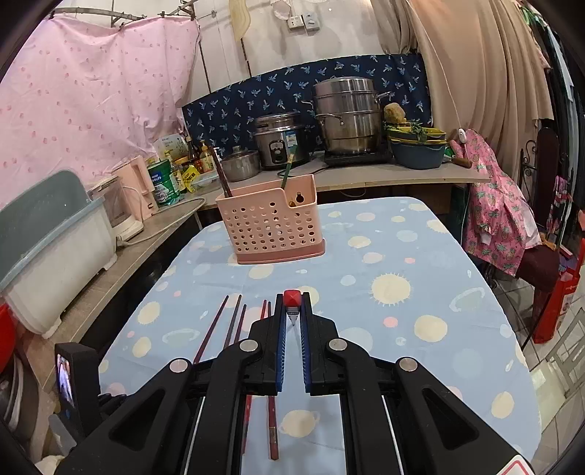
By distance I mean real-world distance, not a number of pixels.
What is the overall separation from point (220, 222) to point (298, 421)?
24.84 inches

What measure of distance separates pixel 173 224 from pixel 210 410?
2.150 ft

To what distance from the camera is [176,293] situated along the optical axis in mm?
418

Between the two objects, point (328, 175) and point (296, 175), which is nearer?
point (328, 175)

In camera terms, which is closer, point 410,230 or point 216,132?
point 410,230

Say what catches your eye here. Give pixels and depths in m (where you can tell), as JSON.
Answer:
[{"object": "brown chopstick", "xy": [221, 175], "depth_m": 0.430}, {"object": "green utensil", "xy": [288, 166]}, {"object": "white dish box", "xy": [55, 249]}, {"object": "pink perforated utensil holder", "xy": [272, 223], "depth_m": 0.406}, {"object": "red chopstick", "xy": [291, 298]}, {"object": "blue basin", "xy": [417, 152], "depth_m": 0.658}]

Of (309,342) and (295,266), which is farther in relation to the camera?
(295,266)

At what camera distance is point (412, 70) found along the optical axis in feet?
2.559

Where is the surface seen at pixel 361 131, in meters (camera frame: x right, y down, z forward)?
(0.258, -0.435, 0.761)

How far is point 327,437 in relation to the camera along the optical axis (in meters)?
0.163

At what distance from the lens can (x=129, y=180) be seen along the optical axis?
2.115 feet

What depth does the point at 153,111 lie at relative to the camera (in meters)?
0.878

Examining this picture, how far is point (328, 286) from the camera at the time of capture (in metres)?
0.354

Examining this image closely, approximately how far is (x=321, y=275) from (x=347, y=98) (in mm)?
685

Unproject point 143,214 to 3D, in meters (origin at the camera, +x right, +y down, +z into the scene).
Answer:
(-0.580, -0.120, 0.726)

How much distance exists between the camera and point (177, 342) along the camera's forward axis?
1.002 feet

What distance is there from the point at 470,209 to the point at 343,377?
961mm

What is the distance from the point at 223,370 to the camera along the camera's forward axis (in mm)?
60
